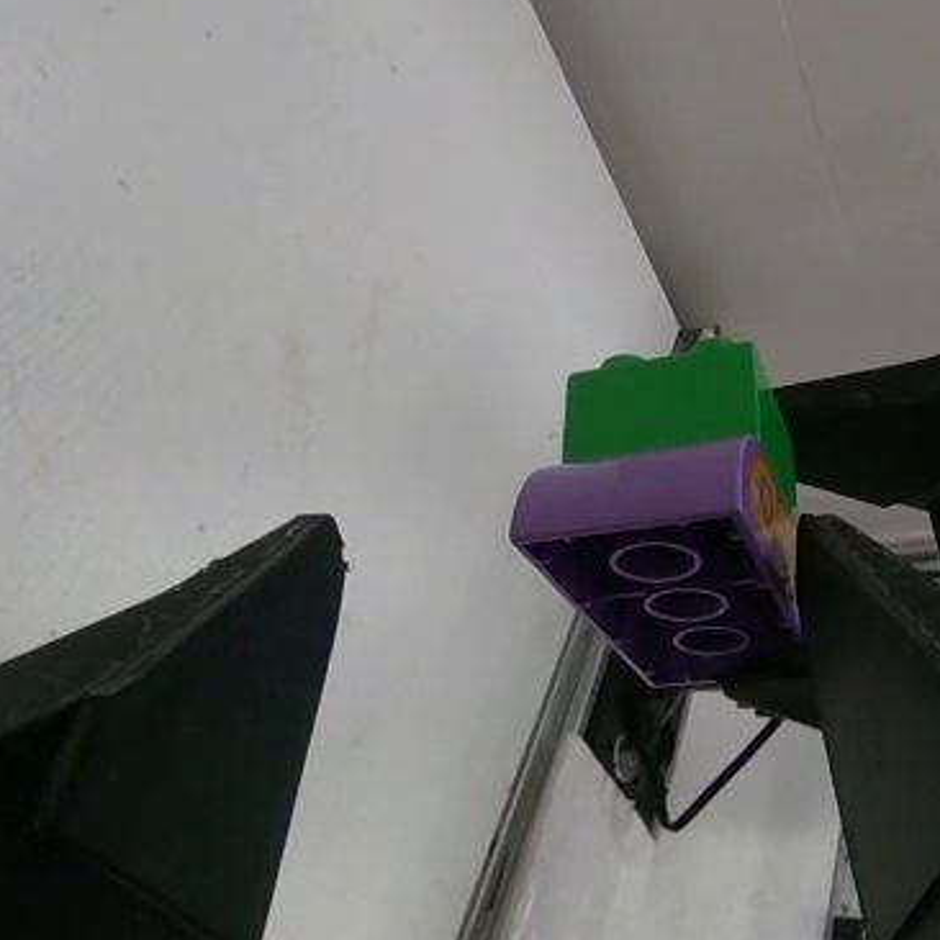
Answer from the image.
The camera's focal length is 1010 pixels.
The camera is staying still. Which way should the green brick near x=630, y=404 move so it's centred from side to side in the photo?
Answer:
Left.
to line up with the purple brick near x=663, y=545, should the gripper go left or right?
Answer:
Right.
